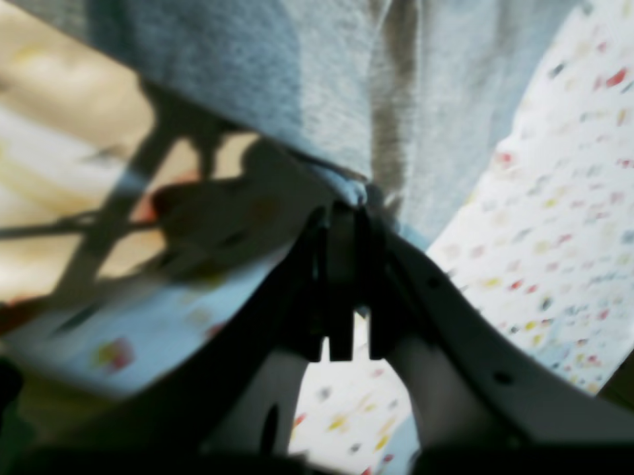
Does the spot at pixel column 44, row 131 lie farther from the camera than the spot at pixel column 476, row 193? (yes/no)
no
Along the viewing direction, how far away is the spot at pixel column 589, row 227? Round it.
0.27 m
Guess how far the spot at pixel column 230, row 125 is from the lens. Round it.
0.13 m
How far back from the lens is the spot at pixel column 467, row 212? Round it.
0.20 m
